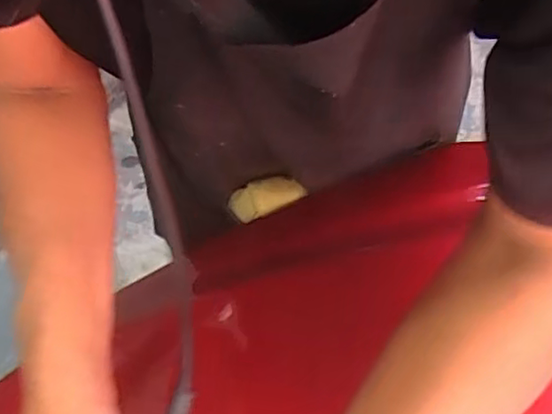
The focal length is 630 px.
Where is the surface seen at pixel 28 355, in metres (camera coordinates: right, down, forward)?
(-0.128, 0.077, 0.324)

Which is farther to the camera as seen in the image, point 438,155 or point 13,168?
point 438,155

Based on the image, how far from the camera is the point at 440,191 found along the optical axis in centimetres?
63.2

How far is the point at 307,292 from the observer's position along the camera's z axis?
62.6cm

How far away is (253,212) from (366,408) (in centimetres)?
36.5

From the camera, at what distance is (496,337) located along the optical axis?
32.1 centimetres

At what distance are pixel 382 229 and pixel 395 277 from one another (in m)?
0.052

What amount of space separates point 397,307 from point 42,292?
0.363 meters

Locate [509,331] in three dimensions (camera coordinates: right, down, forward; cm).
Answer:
(11.9, 6.3, 32.2)

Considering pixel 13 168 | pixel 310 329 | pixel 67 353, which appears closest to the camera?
pixel 67 353

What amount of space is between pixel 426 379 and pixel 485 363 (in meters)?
0.031

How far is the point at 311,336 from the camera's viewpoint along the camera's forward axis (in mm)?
613

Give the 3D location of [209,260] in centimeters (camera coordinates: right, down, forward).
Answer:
(-6.9, 5.5, 65.0)

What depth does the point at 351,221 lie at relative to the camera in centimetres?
64.7

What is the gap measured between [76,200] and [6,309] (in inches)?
53.06

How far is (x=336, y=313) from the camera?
2.024 ft

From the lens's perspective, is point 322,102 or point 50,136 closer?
point 322,102

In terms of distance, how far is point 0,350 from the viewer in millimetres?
1534

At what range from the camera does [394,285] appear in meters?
0.614

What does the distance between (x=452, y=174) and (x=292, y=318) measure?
0.716 ft

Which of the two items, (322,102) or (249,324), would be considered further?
(249,324)

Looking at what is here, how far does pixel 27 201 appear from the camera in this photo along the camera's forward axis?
0.375m

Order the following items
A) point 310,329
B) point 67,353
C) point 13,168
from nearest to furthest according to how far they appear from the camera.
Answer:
point 67,353, point 13,168, point 310,329
